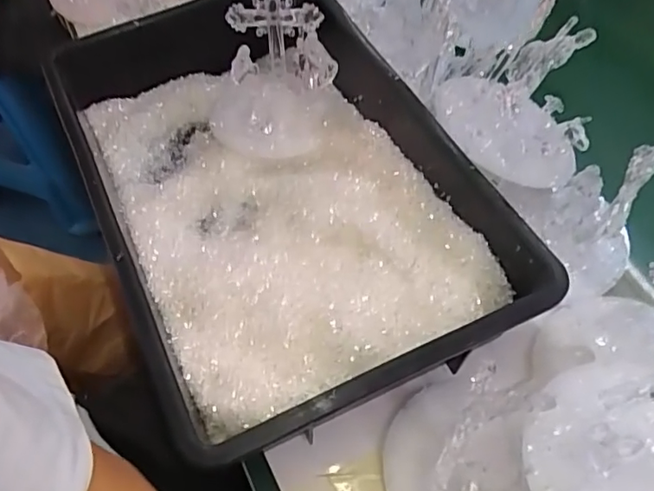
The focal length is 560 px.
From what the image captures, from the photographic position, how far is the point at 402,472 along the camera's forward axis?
1.295 feet

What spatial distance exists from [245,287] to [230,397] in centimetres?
8.5

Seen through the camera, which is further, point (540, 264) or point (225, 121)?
point (225, 121)

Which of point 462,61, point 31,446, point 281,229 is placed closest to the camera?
point 31,446

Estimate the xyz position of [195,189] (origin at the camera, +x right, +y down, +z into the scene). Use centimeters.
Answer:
(-12.1, -5.2, 51.0)

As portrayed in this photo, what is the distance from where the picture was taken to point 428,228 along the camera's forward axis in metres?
0.46

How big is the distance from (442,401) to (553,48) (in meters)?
0.30

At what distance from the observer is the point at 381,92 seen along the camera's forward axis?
0.50 metres

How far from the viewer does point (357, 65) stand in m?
0.52

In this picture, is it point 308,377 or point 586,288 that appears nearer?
point 308,377

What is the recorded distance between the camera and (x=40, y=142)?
108.7 cm

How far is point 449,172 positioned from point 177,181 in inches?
9.55

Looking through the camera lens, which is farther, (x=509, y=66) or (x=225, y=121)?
(x=225, y=121)

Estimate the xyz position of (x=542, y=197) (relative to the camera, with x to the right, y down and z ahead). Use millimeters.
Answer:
(177, -40, 484)

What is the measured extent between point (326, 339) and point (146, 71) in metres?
0.35

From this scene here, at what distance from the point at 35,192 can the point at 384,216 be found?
1.18 meters

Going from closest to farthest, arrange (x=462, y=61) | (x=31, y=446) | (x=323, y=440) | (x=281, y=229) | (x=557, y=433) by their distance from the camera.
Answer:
1. (x=31, y=446)
2. (x=557, y=433)
3. (x=323, y=440)
4. (x=281, y=229)
5. (x=462, y=61)

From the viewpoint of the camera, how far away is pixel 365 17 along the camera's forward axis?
26.05 inches

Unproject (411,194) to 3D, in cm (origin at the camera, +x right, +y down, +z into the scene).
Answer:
(6.9, -4.2, 47.3)

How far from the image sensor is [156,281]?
16.36 inches

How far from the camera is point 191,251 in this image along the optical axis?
463 millimetres

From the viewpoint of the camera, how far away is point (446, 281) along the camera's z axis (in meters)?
0.42

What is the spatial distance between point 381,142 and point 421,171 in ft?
0.17
